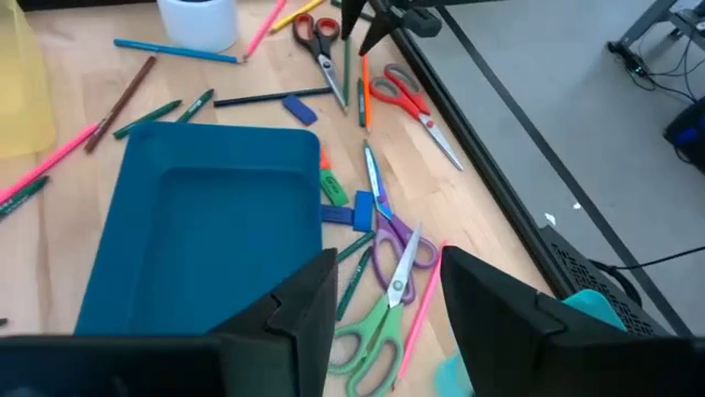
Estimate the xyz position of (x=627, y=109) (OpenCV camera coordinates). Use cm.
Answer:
(154.3, -51.3, 200.0)

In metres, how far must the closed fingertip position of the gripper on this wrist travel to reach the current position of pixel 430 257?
0.30

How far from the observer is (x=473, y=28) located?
2.10 m

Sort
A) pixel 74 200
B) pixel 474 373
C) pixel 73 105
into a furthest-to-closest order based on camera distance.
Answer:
pixel 73 105 > pixel 74 200 > pixel 474 373

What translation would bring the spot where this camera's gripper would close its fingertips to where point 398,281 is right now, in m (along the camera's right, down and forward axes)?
(0.035, 0.066, 0.262)

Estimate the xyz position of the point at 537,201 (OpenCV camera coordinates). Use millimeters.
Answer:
(803, 3, 1565)

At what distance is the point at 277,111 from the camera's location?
1.531 ft

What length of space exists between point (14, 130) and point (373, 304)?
410 mm

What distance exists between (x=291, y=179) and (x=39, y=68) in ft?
1.05

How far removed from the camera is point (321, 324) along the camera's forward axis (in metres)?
0.08

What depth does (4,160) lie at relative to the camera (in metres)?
0.37

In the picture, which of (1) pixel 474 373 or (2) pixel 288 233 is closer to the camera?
(1) pixel 474 373

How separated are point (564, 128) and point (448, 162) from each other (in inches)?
66.44

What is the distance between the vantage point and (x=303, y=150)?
39.5 cm

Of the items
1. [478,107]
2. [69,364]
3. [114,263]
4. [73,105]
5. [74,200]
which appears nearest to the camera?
[69,364]

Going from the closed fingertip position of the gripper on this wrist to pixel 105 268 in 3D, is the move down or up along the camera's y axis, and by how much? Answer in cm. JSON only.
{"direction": "down", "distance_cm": 3.7}

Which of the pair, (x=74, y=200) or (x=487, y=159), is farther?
(x=487, y=159)

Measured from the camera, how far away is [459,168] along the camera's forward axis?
0.47 meters

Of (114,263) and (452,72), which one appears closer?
(114,263)

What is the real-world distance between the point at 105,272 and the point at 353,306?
0.22 metres

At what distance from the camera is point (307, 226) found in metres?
0.40

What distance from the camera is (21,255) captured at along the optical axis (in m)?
0.33

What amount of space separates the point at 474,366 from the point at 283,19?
58.5 centimetres

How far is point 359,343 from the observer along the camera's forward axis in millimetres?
345

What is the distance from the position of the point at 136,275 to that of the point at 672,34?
3.28 metres

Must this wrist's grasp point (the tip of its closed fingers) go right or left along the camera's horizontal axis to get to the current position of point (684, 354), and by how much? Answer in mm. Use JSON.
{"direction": "right", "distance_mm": 23}

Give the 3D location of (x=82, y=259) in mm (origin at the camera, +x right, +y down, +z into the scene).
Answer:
(-261, 57, 339)
